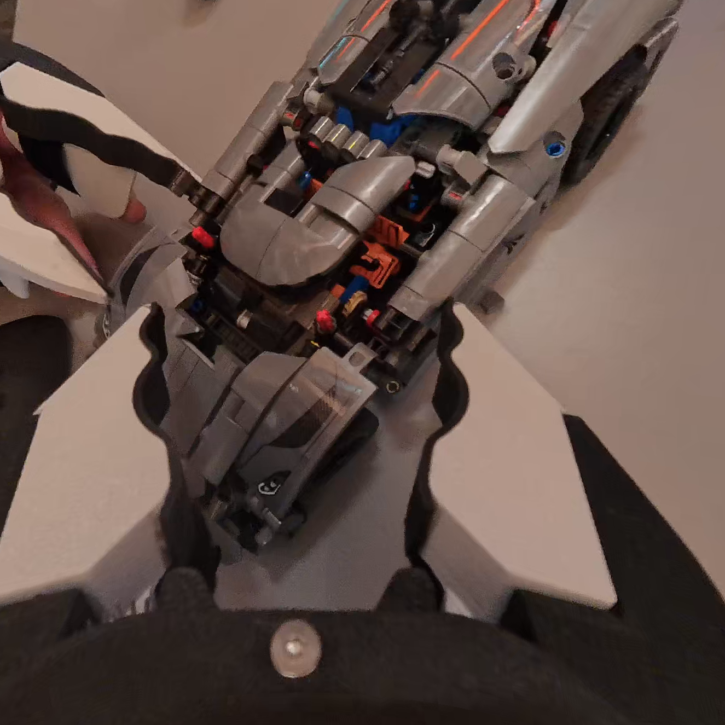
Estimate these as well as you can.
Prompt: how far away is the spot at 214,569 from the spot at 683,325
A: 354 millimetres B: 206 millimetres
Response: B

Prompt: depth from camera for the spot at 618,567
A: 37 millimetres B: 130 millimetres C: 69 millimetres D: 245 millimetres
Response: C

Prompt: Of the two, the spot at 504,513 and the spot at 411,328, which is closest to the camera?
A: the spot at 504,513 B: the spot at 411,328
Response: A

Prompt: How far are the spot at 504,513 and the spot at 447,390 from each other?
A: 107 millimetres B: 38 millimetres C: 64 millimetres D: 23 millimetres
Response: B

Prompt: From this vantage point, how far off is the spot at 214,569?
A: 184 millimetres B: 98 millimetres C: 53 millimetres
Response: A

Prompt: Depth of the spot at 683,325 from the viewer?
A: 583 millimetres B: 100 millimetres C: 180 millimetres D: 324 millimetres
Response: C

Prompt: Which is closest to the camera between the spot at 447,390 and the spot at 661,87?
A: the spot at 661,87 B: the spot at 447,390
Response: B

